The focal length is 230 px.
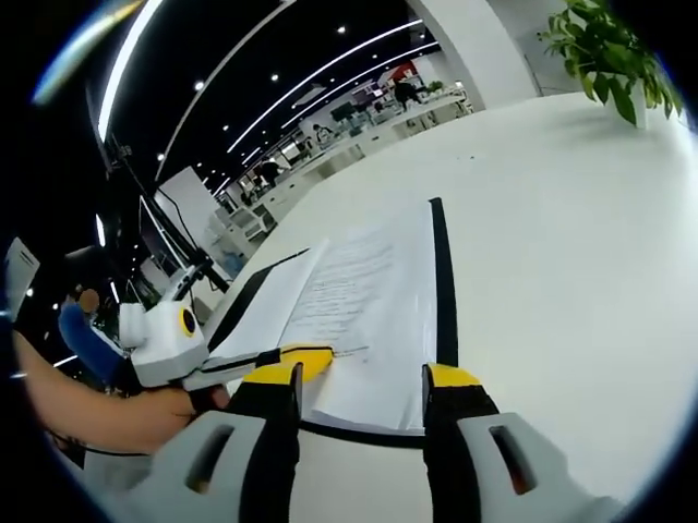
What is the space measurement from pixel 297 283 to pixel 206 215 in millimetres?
4559

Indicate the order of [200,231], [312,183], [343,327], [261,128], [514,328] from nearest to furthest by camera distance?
1. [514,328]
2. [343,327]
3. [312,183]
4. [200,231]
5. [261,128]

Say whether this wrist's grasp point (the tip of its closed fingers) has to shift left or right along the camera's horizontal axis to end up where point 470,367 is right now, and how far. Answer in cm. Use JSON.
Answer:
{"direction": "right", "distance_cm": 7.2}

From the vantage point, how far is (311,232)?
1.764 feet

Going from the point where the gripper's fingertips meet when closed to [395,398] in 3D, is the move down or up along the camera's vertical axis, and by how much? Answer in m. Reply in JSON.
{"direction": "down", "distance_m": 0.024}

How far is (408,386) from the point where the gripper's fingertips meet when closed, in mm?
35

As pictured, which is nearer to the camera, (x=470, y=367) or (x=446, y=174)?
(x=470, y=367)

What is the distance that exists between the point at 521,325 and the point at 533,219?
0.13 metres

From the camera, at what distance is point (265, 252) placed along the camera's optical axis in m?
0.67

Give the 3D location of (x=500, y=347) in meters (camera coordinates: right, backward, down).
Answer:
(0.098, -0.130, 0.055)

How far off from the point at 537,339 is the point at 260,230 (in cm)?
331.3

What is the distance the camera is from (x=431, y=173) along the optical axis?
41.9 cm

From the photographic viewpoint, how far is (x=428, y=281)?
0.676 feet

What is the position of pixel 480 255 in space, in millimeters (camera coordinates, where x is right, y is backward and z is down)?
(118, -201, -11)

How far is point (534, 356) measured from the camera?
108 millimetres

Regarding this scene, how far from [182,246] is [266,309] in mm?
396

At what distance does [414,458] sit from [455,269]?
16.6cm

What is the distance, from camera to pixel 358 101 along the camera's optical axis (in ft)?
13.48

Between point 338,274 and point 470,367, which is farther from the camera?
point 338,274

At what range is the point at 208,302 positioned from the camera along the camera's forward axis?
1.65 meters

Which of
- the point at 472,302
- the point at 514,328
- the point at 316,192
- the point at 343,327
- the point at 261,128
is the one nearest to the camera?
the point at 514,328

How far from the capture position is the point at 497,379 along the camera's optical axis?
0.11 metres

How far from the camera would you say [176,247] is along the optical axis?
49.5 centimetres

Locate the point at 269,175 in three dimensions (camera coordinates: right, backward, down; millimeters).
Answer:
(-1884, -4400, -1943)

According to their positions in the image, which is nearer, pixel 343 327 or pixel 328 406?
pixel 328 406

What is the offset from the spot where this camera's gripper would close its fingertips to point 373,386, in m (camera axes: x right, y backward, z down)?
(0.007, -0.021, 0.022)

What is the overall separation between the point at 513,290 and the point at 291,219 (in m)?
0.76
